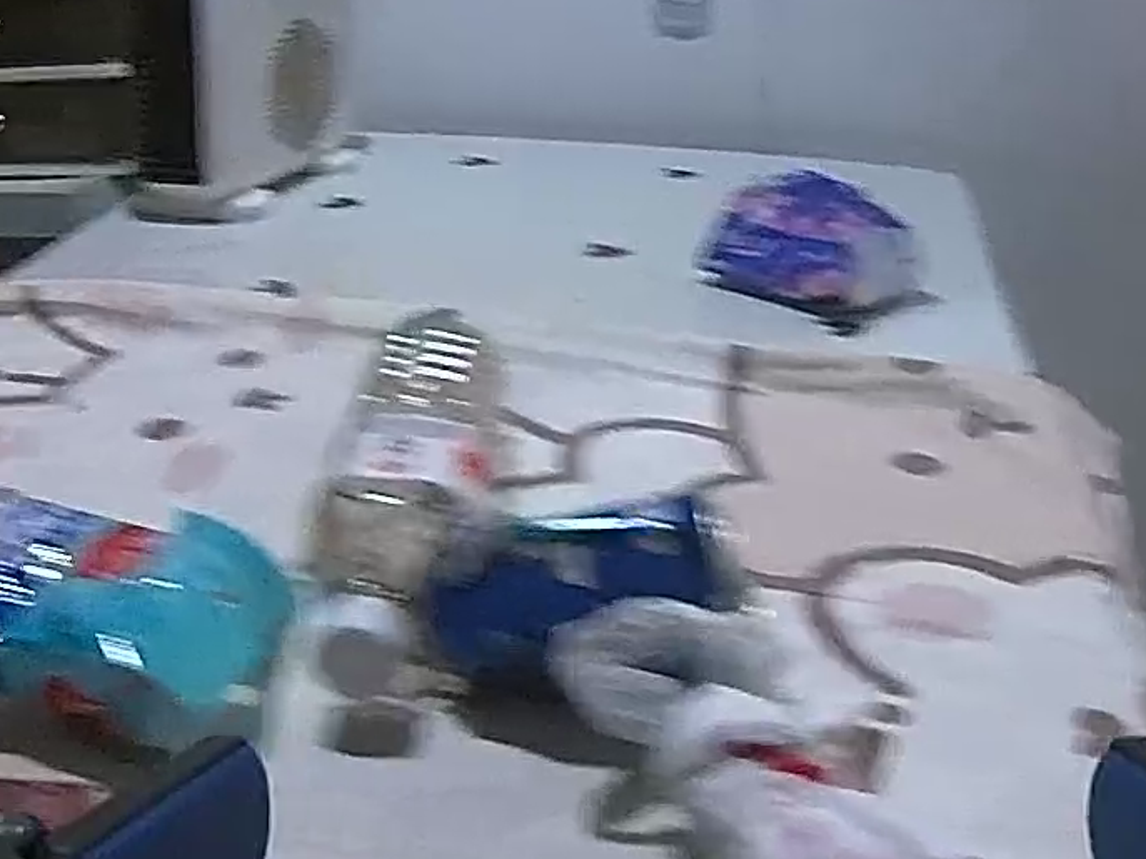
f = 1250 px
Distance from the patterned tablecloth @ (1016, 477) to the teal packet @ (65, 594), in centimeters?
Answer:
Around 41.9 centimeters.
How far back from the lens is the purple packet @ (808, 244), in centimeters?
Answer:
Around 76.9 centimeters.
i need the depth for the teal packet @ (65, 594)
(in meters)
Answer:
Around 0.371 meters.
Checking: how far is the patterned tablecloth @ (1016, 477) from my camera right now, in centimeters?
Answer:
Around 58.0 centimeters.
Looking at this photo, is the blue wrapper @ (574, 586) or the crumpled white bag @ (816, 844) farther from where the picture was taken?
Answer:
The blue wrapper.
